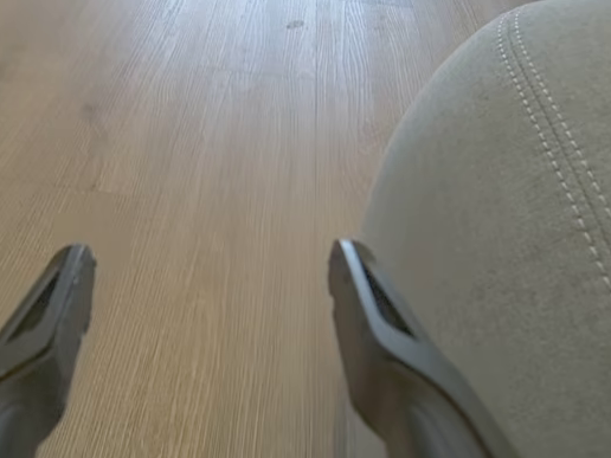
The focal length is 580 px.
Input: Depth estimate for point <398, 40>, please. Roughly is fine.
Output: Point <398, 40> sits about 958 millimetres away.
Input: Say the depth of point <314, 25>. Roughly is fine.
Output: Somewhere near 959 millimetres.
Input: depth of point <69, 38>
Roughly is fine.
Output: The camera is 843 millimetres from point <69, 38>.
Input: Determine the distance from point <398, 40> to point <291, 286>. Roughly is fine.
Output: ~537 millimetres
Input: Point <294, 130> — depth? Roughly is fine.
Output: About 763 millimetres from the camera.
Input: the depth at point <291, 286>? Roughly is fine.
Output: The camera is 596 millimetres from point <291, 286>.
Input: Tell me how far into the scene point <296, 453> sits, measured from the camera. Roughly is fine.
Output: I'd say 488 millimetres.
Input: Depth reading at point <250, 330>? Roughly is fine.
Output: The depth is 553 millimetres.
